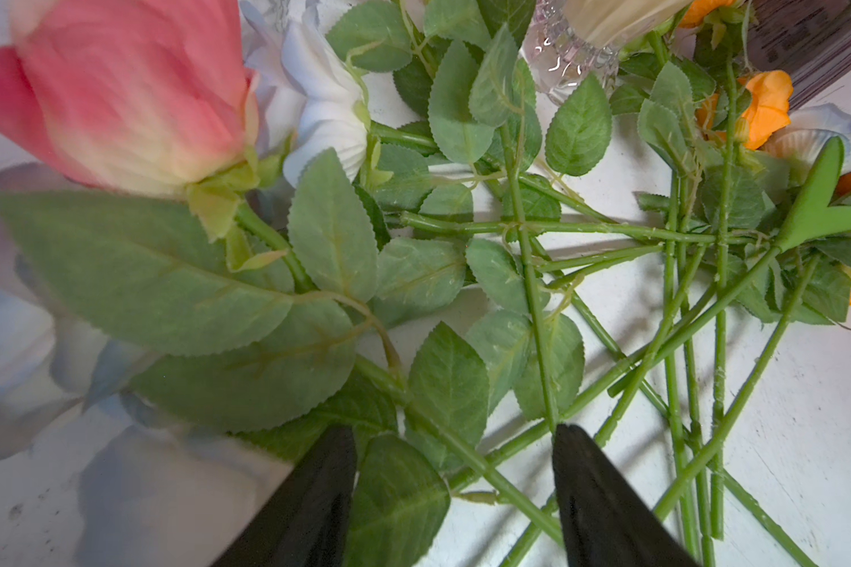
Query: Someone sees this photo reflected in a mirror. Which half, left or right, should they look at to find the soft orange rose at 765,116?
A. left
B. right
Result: A. left
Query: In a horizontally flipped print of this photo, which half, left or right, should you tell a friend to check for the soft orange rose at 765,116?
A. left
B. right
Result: A. left
